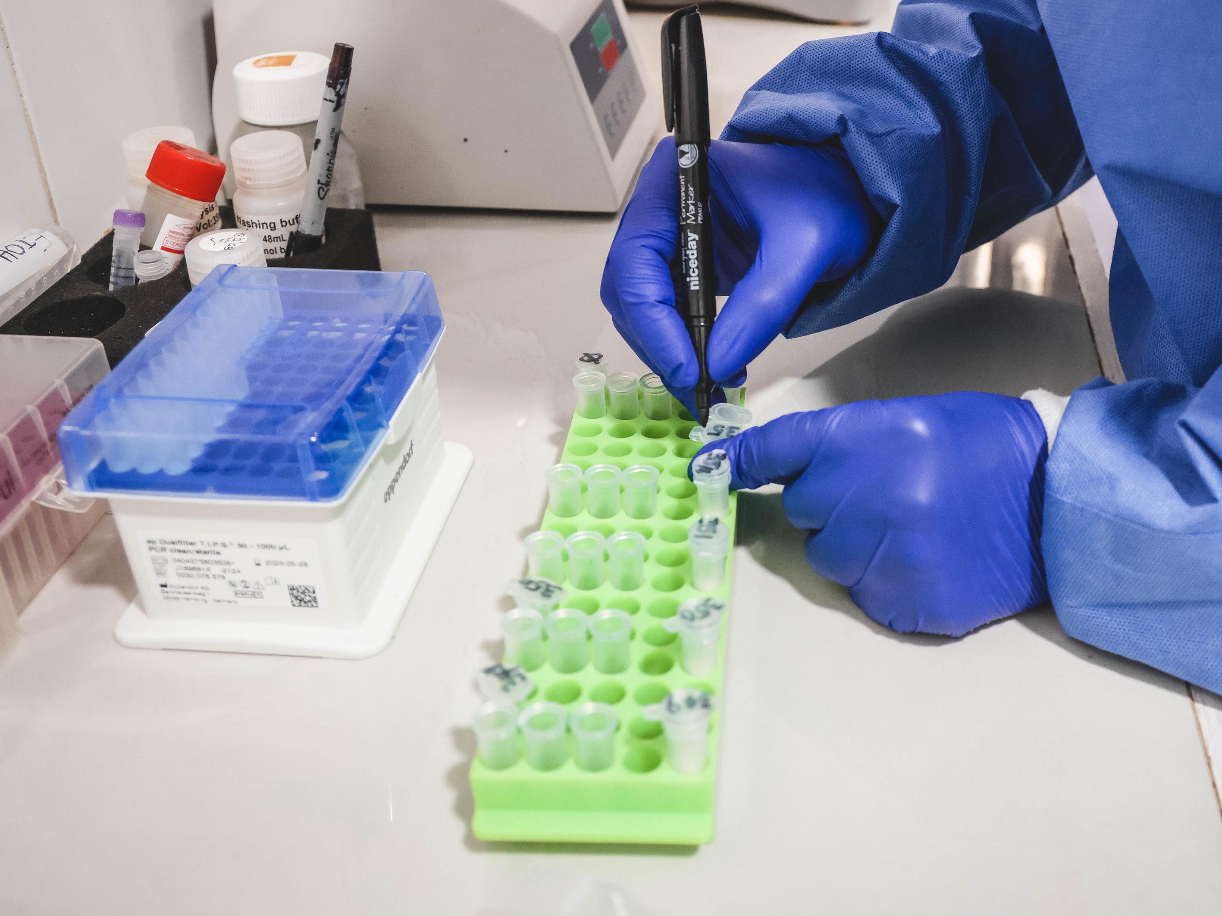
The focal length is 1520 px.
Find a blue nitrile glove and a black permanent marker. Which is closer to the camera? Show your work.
Blue nitrile glove: pixel (913, 504), depth ≈ 45.9 cm
Black permanent marker: pixel (689, 183), depth ≈ 51.0 cm
Comparison: 45.9 < 51.0
Answer: blue nitrile glove
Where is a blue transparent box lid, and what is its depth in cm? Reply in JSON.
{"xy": [257, 385], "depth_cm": 43.6}
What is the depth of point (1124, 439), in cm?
47.1
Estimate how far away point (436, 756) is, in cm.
41.0
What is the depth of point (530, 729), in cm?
38.4
